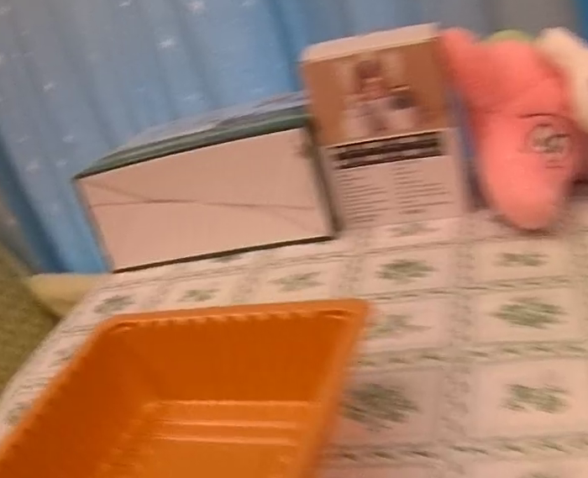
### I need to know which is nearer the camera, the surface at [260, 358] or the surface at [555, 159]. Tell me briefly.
The surface at [260, 358], it seems.

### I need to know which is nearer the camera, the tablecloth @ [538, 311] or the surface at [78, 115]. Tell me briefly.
The tablecloth @ [538, 311], it seems.

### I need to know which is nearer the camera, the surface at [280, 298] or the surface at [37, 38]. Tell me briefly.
The surface at [280, 298], it seems.

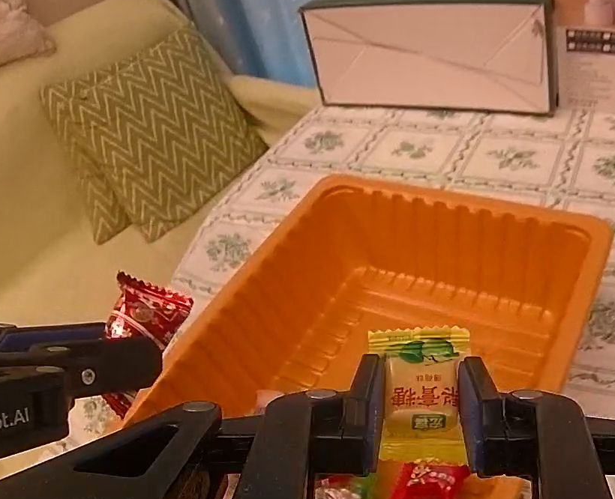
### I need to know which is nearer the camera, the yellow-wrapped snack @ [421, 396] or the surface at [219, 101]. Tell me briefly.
The yellow-wrapped snack @ [421, 396], it seems.

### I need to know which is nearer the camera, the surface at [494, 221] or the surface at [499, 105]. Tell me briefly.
The surface at [494, 221], it seems.

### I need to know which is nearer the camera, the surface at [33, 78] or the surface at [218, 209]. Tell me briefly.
The surface at [218, 209], it seems.

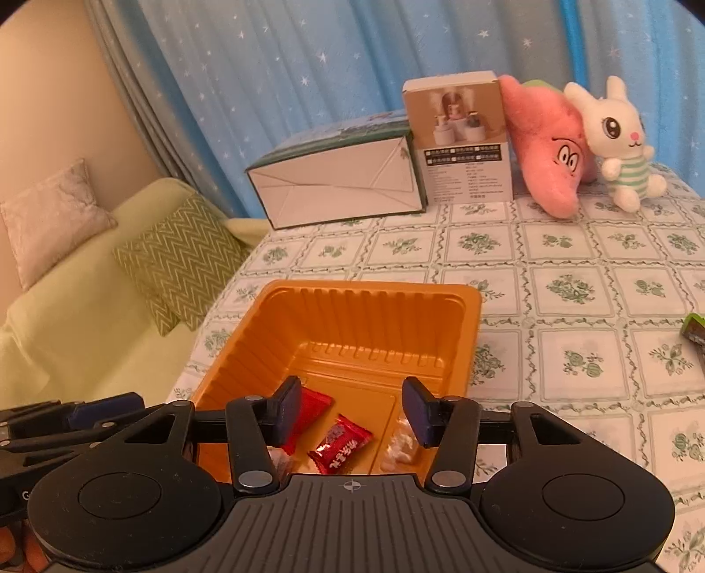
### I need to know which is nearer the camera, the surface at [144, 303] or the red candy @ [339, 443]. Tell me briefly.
The red candy @ [339, 443], it seems.

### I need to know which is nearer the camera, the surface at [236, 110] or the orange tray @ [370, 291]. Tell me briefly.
The orange tray @ [370, 291], it seems.

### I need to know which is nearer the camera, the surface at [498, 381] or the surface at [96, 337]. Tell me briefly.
The surface at [498, 381], it seems.

